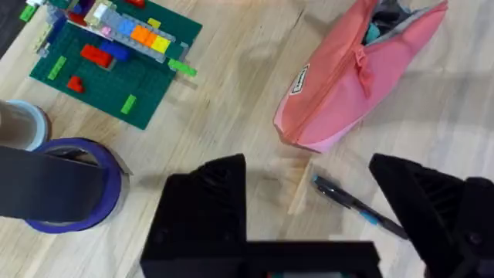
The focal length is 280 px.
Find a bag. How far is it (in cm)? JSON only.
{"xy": [347, 86], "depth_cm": 28.7}
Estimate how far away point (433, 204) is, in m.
0.117
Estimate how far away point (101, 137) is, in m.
0.344
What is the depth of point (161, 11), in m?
0.377
